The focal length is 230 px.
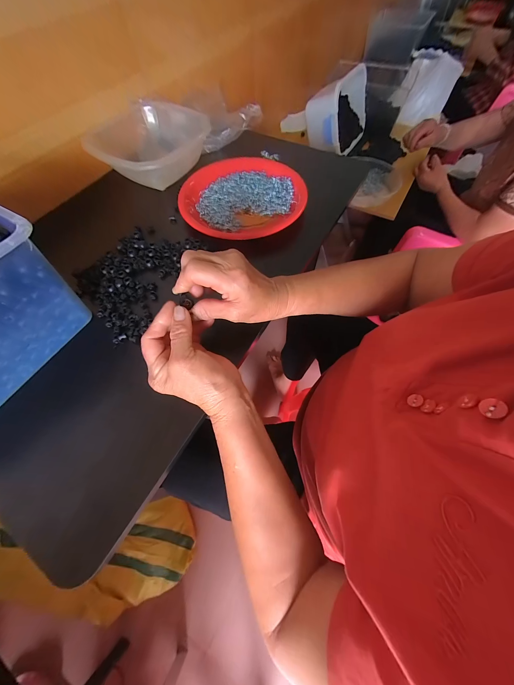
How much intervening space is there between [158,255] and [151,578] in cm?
99.1

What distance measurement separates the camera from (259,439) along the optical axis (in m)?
0.255

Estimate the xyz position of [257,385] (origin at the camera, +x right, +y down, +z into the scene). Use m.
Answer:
(0.002, 0.180, 0.963)

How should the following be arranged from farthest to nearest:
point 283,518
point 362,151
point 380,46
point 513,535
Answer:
point 380,46, point 362,151, point 283,518, point 513,535

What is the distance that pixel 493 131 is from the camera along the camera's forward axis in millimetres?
771

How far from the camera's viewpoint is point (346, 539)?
18.0cm

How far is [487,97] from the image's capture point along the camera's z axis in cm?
130.1

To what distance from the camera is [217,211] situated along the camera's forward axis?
0.429 metres

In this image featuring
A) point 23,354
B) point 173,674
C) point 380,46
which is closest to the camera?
point 23,354

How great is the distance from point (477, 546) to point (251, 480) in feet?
0.560

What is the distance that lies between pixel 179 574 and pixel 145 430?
77.2cm

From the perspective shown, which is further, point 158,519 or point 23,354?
point 158,519

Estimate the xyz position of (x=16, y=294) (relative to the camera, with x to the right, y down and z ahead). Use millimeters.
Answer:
(-255, -51, 245)

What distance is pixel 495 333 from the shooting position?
0.579 feet

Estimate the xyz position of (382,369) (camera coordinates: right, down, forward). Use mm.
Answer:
(132, 28, 243)

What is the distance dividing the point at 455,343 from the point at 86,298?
1.515ft

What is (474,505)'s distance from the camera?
13.2 centimetres

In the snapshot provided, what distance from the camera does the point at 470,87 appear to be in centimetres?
126.9

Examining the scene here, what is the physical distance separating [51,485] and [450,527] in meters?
0.374

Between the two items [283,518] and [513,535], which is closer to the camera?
[513,535]

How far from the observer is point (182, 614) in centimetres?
77.1

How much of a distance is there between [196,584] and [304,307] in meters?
0.977

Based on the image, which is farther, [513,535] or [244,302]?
[244,302]
